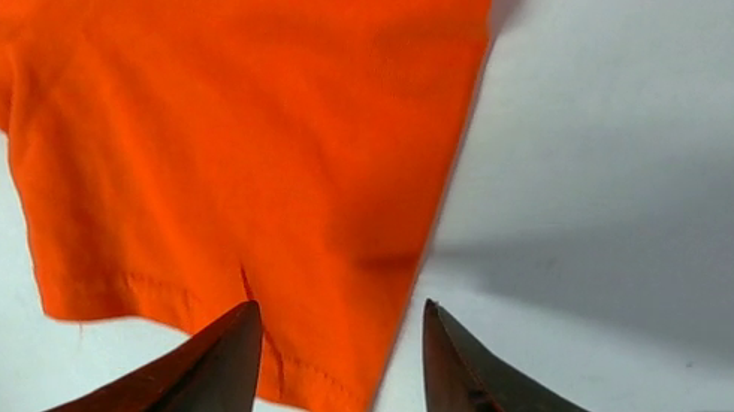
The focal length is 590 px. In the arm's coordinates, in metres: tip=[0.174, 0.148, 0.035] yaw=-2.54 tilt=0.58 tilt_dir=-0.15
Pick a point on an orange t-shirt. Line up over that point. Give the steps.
Orange t-shirt: pixel (244, 84)
Where the gripper would land: (381, 270)
Gap right in the image: about -0.040 m
Gap up in the image: about 0.050 m
Image right, in the arm's axes = (cos(yaw), sin(yaw)) = (cos(-2.54), sin(-2.54)) = (-0.824, -0.566)
Image up, in the arm's axes = (-sin(yaw), cos(yaw)) = (0.566, -0.824)
Move = gap right * image right + gap up * image up = -0.040 * (-0.824, -0.566) + 0.050 * (0.566, -0.824) = (0.061, -0.019) m
New position = tip + move = (0.174, 0.148) + (0.061, -0.019) = (0.235, 0.129) m
Length of the move = sqrt(0.061^2 + (-0.019)^2) = 0.064 m
Lined up before moving (within 0.02 m)? 0.064 >= 0.02, so no
